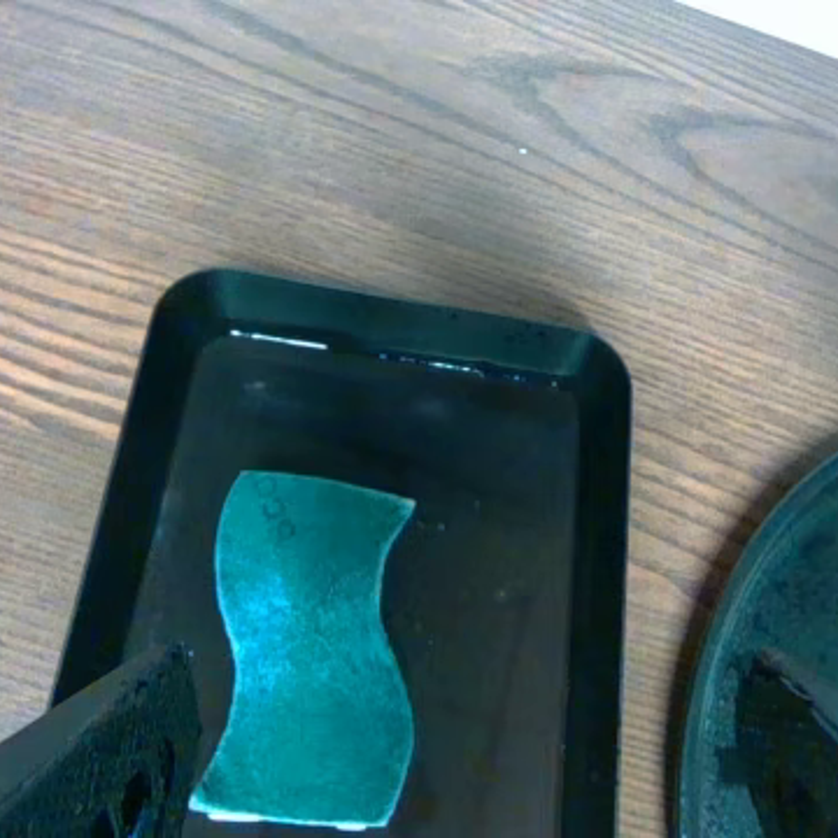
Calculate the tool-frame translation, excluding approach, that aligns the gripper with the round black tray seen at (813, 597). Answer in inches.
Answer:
It's 5.9 inches right and 5.6 inches down in the gripper's frame.
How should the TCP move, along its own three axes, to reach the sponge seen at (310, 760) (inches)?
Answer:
In the gripper's frame, the offset from the fingertips to the sponge seen at (310, 760) is 2.0 inches left, 5.5 inches down and 4.1 inches forward.
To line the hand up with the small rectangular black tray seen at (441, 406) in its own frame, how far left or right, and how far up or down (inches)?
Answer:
Shift 0.5 inches left and 2.7 inches down.
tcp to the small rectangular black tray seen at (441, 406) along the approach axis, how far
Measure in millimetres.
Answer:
Still 228 millimetres.
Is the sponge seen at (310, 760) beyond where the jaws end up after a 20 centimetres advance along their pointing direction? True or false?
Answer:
false
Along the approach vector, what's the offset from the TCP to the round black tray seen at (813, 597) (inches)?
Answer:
Approximately 7.5 inches.
